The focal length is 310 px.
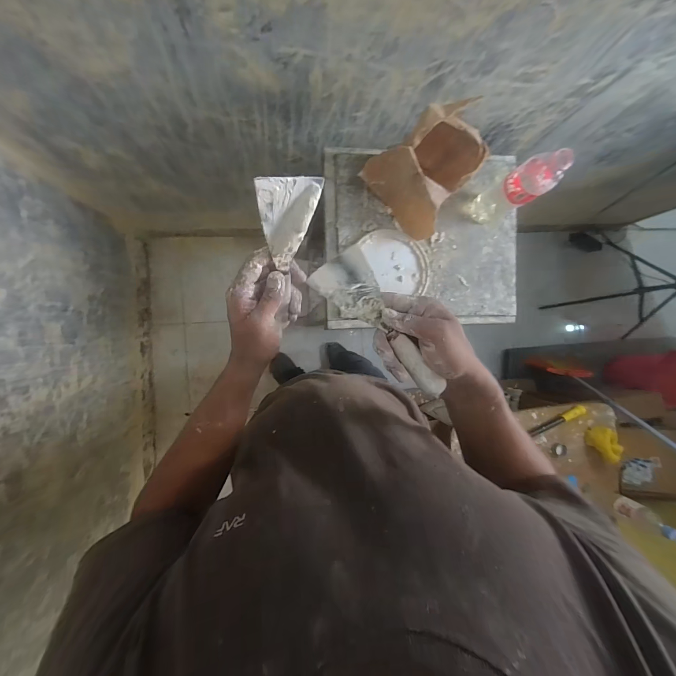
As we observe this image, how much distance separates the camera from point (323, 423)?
0.352 metres

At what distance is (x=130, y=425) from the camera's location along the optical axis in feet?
3.970

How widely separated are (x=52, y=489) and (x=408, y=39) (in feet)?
4.095

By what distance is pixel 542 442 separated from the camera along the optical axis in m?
1.045

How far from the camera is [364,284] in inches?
13.20

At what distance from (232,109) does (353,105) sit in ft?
0.827

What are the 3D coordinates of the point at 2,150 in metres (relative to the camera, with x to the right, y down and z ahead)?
(-0.747, -0.419, 0.694)

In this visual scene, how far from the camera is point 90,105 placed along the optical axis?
24.14 inches

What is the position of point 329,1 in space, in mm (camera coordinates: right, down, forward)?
(-12, -477, 443)

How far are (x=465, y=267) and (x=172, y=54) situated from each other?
2.177ft

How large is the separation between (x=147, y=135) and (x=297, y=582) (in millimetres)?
920

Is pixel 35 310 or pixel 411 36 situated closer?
pixel 411 36

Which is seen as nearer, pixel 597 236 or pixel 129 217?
pixel 129 217

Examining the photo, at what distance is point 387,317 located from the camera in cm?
32.3

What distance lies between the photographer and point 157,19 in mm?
448

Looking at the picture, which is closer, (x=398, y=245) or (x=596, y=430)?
(x=398, y=245)

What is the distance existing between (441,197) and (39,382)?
40.01 inches

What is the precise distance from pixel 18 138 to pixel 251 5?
63.6 cm

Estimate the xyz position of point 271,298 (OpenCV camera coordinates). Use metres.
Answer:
(-0.069, -0.041, 0.324)

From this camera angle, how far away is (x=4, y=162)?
0.695 metres

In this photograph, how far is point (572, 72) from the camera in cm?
60.3

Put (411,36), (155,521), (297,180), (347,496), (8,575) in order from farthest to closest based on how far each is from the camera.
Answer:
(8,575)
(411,36)
(155,521)
(297,180)
(347,496)

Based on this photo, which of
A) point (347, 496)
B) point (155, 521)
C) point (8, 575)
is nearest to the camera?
point (347, 496)
